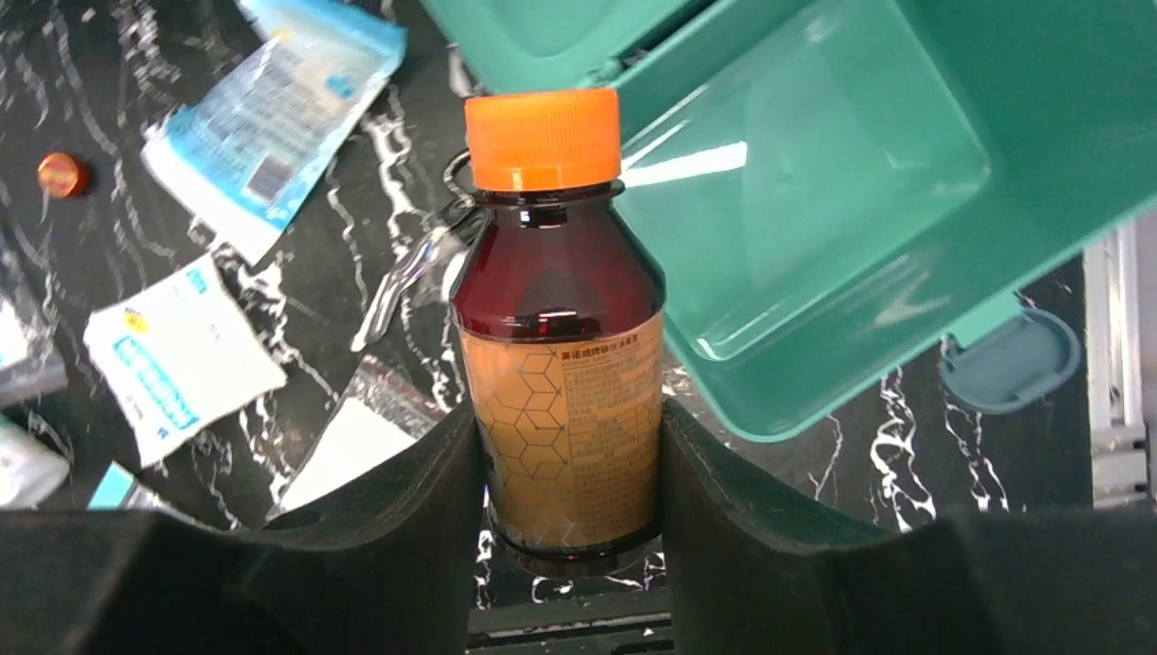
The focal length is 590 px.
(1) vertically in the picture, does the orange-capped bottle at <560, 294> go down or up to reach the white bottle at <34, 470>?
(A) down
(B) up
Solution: A
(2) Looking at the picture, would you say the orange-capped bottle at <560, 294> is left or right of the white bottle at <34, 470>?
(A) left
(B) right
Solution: B
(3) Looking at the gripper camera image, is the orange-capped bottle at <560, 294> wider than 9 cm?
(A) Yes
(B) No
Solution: B
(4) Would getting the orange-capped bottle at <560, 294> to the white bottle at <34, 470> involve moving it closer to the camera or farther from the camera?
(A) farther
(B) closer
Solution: A
